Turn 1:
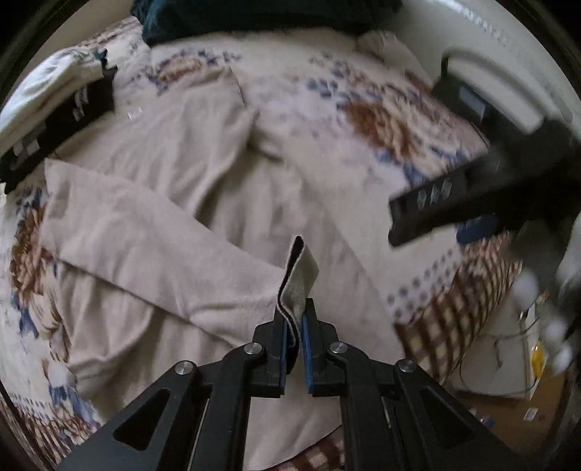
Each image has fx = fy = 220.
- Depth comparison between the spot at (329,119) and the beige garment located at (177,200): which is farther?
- the spot at (329,119)
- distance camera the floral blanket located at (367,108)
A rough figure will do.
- 10 in
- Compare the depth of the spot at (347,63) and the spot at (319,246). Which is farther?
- the spot at (347,63)
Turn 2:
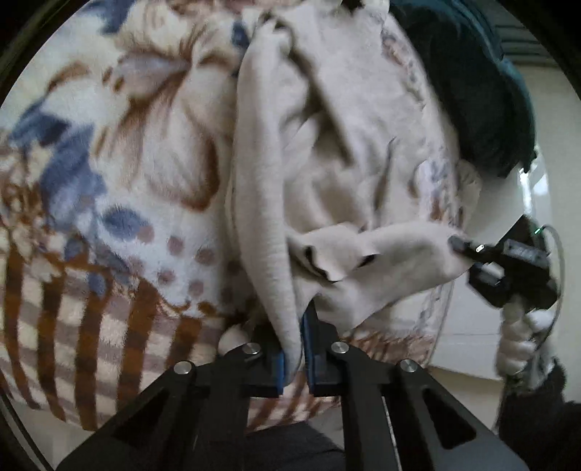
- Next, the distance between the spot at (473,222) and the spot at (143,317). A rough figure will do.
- 39 in
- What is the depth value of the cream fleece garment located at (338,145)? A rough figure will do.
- 6 in
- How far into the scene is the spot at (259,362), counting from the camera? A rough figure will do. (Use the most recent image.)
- 3 in
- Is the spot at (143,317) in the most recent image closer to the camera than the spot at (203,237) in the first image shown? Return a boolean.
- true
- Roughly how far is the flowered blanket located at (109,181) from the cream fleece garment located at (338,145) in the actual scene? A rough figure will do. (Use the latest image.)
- 6 in
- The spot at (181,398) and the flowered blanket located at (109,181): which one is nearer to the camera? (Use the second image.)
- the spot at (181,398)
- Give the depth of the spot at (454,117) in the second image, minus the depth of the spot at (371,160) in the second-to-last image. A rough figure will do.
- 12 in
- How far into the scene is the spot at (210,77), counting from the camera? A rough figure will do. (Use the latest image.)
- 4 in
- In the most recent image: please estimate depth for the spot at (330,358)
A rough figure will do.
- 3 in
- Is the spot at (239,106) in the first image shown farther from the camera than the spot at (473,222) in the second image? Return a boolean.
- false
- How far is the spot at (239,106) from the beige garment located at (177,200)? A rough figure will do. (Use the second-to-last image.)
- 5 in
